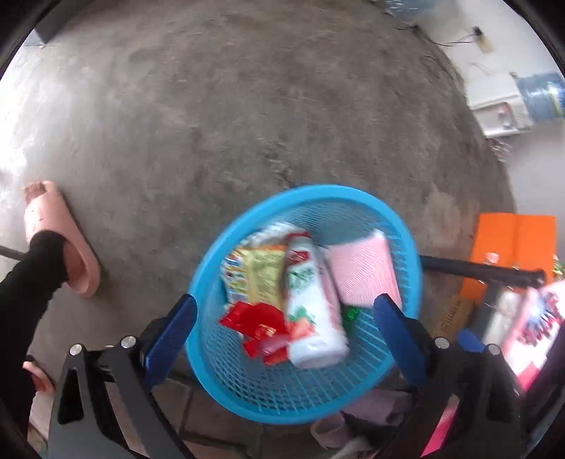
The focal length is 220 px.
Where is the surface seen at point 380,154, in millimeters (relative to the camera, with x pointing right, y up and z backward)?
(230, 201, -461)

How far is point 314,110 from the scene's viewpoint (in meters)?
0.402

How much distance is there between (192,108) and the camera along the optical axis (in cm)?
32.8

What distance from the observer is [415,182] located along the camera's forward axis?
507 millimetres

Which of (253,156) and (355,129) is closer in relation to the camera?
(253,156)

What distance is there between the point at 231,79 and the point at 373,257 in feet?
1.356

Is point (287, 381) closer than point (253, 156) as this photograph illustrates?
Yes

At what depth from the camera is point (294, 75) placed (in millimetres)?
380

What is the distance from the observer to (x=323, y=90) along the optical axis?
1.325 feet

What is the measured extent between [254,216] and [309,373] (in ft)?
0.731

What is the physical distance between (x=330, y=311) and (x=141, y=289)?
0.330 meters

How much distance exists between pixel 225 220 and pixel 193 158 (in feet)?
0.416

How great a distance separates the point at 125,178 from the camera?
304 millimetres

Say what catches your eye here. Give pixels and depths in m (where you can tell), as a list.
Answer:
- pink sponge (364, 268): 0.249 m
- yellow wrapper (261, 279): 0.285 m
- basket (396, 226): 0.215 m
- white bottle (311, 318): 0.224 m
- pink slipper (53, 226)
- red wrapper (258, 321): 0.255 m

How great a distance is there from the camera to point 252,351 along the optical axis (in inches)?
9.78

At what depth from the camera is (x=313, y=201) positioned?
188 mm

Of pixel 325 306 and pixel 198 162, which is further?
pixel 198 162

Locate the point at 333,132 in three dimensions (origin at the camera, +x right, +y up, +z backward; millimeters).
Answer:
(106, 227, -418)
